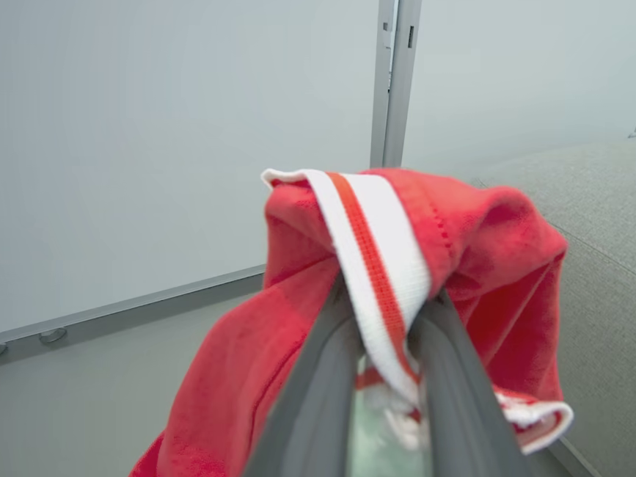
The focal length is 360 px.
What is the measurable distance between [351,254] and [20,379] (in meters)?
0.78

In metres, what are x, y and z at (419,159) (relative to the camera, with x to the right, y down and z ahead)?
(0.226, -0.176, 0.780)

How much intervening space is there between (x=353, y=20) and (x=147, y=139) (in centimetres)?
37.3

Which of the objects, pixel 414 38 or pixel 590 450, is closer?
pixel 590 450

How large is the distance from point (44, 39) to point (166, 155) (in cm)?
19.0

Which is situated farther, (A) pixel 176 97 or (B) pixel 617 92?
(B) pixel 617 92

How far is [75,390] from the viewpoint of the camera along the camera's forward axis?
2.030ft

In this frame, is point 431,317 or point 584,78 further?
point 584,78

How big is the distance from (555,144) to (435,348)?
1112 mm

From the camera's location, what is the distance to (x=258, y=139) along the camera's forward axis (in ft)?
2.09

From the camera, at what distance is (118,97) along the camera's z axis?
536mm

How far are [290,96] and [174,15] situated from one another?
0.19 metres

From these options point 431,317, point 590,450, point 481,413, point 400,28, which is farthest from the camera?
point 400,28

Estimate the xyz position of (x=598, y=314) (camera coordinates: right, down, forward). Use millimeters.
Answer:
(290, 78, 324)

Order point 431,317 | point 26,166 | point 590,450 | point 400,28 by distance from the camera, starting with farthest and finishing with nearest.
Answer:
point 400,28
point 26,166
point 590,450
point 431,317

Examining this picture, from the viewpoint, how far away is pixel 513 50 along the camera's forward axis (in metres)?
0.72

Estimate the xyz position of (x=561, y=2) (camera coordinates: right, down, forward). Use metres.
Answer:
(0.523, -0.517, 0.706)

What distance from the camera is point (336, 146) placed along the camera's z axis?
695 mm

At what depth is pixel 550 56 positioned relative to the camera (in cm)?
77.0

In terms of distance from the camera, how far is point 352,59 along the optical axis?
0.62m

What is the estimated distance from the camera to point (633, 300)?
0.30 metres

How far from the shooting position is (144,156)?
587 millimetres

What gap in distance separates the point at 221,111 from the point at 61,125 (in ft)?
0.68
